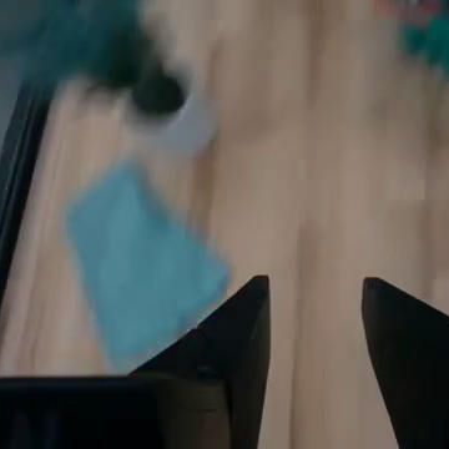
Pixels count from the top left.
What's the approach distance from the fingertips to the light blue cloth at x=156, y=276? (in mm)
324 millimeters.
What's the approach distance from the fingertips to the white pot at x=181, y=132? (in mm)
360 millimeters.
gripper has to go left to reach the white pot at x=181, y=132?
Yes.
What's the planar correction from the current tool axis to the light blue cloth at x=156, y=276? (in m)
0.155 meters to the left, then 0.156 meters down.
